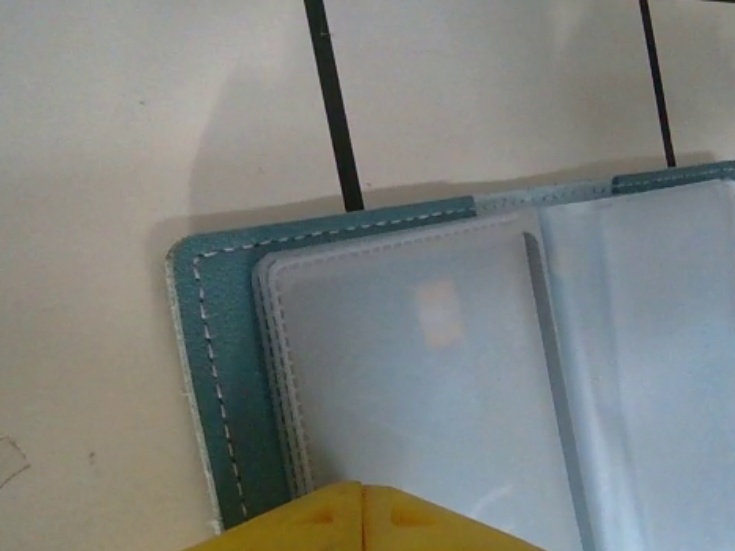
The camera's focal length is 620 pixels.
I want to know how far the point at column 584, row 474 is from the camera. 124 mm
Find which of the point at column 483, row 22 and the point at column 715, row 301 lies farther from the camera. The point at column 715, row 301
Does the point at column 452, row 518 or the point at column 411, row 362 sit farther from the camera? The point at column 411, row 362
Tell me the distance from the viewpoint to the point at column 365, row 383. 98 mm
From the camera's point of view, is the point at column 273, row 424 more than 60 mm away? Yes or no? Yes
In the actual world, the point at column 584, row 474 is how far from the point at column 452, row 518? 56 mm
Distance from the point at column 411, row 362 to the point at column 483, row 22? 74 mm
